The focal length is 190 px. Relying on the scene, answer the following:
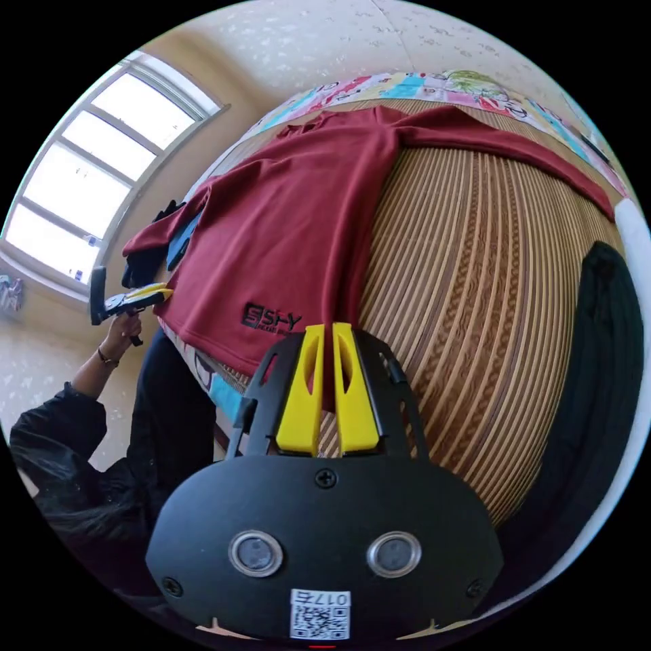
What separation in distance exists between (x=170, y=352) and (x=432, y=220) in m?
0.609

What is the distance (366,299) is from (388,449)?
152 millimetres

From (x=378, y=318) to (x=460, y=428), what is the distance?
12.4 centimetres

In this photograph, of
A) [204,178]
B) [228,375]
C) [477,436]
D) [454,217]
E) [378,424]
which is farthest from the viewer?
[204,178]

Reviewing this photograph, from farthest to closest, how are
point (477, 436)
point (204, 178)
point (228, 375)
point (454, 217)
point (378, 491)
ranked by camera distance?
point (204, 178)
point (228, 375)
point (454, 217)
point (477, 436)
point (378, 491)

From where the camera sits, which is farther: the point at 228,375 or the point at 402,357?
the point at 228,375

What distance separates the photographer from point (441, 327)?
5.89 inches

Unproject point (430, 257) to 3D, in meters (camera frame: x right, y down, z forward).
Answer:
(0.109, -0.076, 0.170)

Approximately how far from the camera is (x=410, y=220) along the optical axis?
0.189 meters

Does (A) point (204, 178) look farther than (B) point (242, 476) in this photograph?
Yes

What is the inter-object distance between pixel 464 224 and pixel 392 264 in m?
0.103

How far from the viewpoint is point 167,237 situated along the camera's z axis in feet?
1.707

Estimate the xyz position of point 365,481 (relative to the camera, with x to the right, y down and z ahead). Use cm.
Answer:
(1.2, 4.2, 4.3)

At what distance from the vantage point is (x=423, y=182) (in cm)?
19.4

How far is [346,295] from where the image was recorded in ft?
0.604

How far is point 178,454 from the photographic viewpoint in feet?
1.017

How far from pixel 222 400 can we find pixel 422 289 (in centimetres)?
27.7

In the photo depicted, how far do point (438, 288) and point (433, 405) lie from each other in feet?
0.349

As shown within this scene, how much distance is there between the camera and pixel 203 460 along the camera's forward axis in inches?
14.32

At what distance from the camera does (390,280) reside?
182 mm

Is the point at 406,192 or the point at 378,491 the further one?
the point at 406,192

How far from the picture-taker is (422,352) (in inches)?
5.95

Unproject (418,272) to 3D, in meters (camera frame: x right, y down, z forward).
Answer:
(0.094, -0.059, 0.171)
